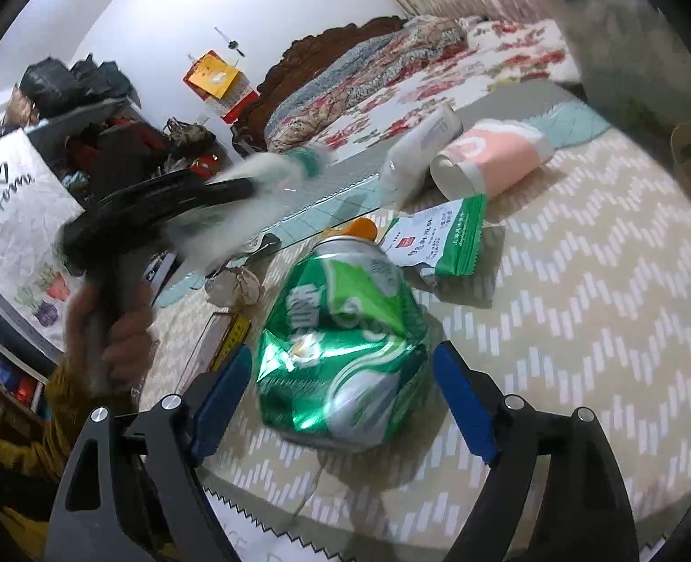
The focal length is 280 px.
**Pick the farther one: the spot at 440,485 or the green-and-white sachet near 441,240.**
green-and-white sachet near 441,240

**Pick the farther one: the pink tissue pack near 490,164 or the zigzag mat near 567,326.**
pink tissue pack

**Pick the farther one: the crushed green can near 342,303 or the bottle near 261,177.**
bottle

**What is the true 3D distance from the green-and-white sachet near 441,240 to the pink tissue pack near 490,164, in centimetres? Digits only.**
7

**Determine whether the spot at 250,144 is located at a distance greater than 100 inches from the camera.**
No

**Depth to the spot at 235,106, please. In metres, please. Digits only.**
1.89

